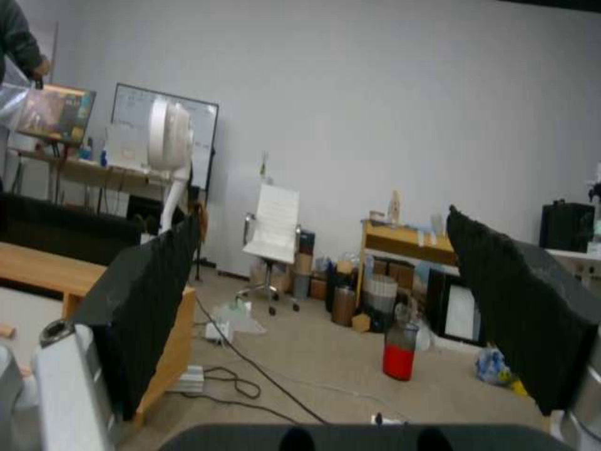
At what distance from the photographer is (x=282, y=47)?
3975 mm

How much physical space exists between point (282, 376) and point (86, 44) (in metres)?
4.58

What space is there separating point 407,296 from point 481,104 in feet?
6.78

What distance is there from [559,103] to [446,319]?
8.853 ft

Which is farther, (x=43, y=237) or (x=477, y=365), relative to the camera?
(x=477, y=365)

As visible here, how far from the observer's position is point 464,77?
12.413ft

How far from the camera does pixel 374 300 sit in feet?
9.38

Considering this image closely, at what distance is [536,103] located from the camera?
12.206 feet

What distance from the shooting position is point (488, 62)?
3764 mm

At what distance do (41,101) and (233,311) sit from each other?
1969 millimetres

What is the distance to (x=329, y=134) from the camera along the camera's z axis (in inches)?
153.63

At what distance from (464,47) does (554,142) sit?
1388mm

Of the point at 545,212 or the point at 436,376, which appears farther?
the point at 545,212

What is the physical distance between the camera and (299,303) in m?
3.24

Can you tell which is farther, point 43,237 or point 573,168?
point 573,168

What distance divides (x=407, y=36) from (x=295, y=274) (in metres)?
2.66

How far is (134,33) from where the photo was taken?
4.14 meters

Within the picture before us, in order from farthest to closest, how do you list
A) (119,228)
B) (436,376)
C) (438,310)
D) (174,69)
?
1. (174,69)
2. (438,310)
3. (436,376)
4. (119,228)

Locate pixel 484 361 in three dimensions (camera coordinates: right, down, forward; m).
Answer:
(1.310, 0.725, 2.172)

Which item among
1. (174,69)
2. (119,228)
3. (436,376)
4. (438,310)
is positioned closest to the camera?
(119,228)

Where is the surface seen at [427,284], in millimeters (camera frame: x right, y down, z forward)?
(1421, 487, 3421)

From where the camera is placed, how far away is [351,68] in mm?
3896

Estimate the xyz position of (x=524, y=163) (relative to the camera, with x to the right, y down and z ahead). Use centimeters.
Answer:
(274.0, -58.3, 372.6)
